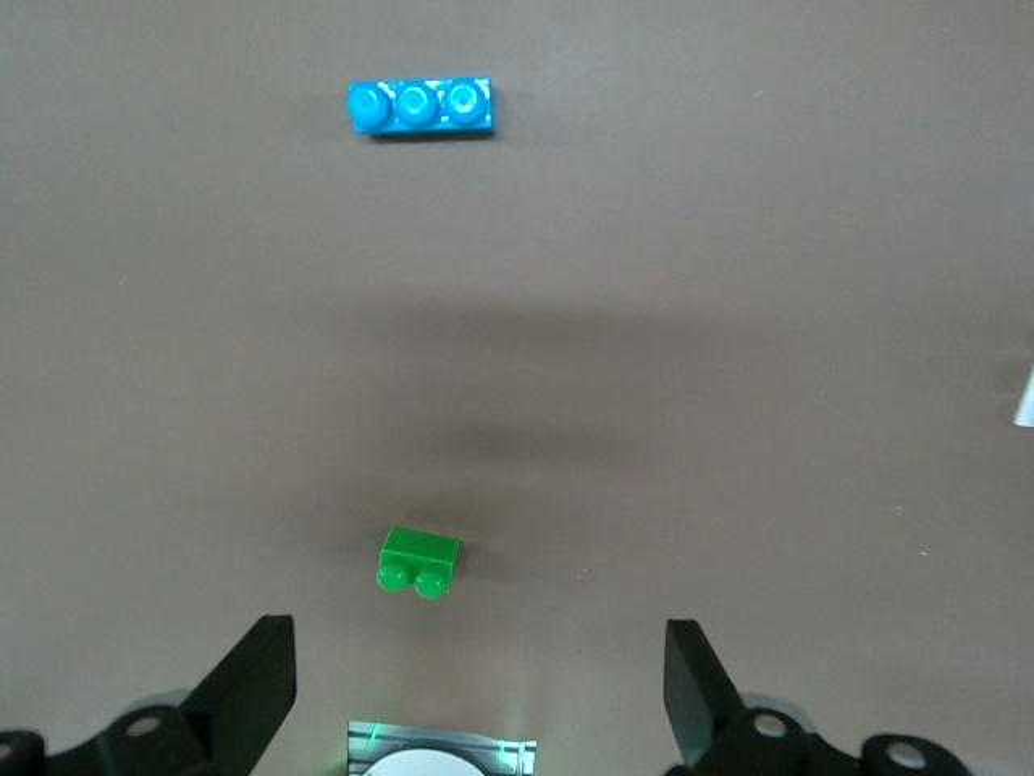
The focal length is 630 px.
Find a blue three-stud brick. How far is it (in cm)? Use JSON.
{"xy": [420, 107], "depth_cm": 40.7}
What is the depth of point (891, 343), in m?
0.492
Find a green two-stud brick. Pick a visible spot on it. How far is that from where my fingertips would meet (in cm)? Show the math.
Where the fingertips would meet: at (482, 631), depth ≈ 16.4 cm
Green two-stud brick: at (420, 561), depth ≈ 52.7 cm
Forward = object depth - fingertip depth = 52.7 - 16.4 = 36.3 cm
Right of the fingertips ≈ -7.5 cm
Down from the fingertips ≈ 7.8 cm
Total distance = sqrt(forward^2 + right^2 + down^2) = sqrt(36.3^2 + (-7.5)^2 + 7.8^2) = 37.9 cm
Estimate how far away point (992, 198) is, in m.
0.454
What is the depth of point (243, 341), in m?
0.512
